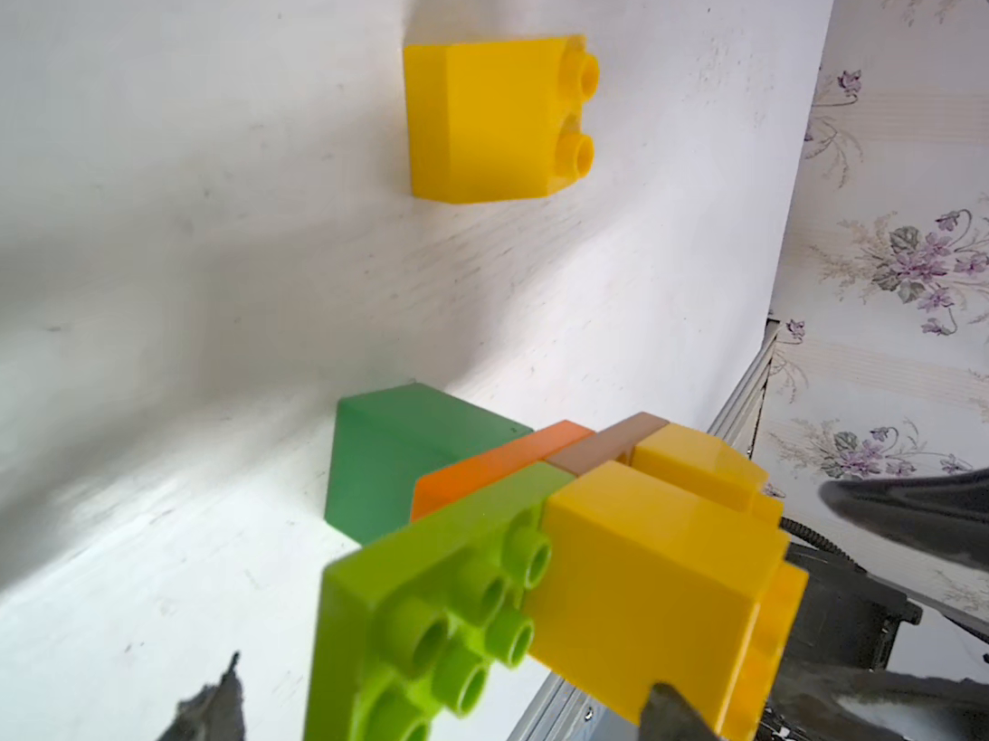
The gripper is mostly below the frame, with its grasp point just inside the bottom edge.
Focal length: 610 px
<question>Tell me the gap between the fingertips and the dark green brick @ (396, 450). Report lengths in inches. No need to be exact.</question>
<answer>2 inches.</answer>
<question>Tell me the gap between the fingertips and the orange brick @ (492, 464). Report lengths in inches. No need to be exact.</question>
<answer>2 inches.</answer>
